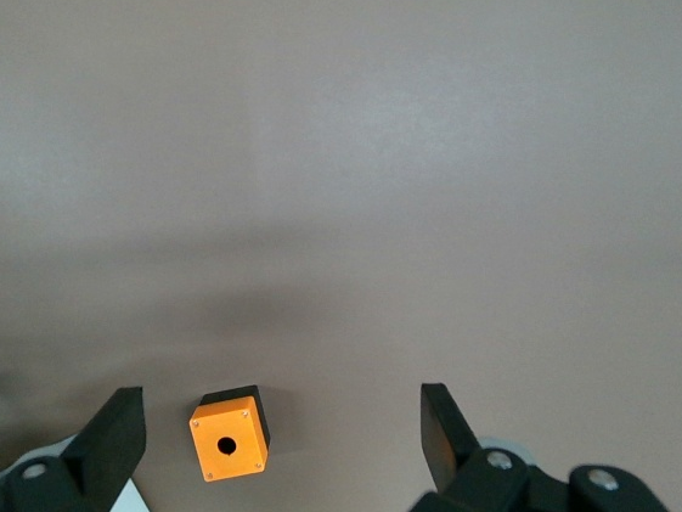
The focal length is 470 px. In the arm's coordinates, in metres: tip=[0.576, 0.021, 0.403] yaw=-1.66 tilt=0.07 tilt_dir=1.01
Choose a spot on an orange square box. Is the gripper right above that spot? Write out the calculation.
Orange square box: pixel (230, 432)
Spot straight below the gripper: (322, 243)
Offset right in the picture ≈ -0.102 m
Offset up in the picture ≈ -0.207 m
Picture right, in the arm's axes = (cos(yaw), sin(yaw)) = (cos(-1.66), sin(-1.66)) = (-0.089, -0.996)
Picture up, in the arm's axes = (-sin(yaw), cos(yaw)) = (0.996, -0.089)
Move = offset right * picture right + offset up * picture up = -0.102 * (-0.089, -0.996) + (-0.207) * (0.996, -0.089) = (-0.197, 0.120) m
Goal = tip + move = (0.576, 0.021) + (-0.197, 0.120) = (0.379, 0.141) m
Distance to move = sqrt((-0.197)^2 + 0.120^2) = 0.231 m
Lined up (within 0.02 m)? 0.231 >= 0.02, so no
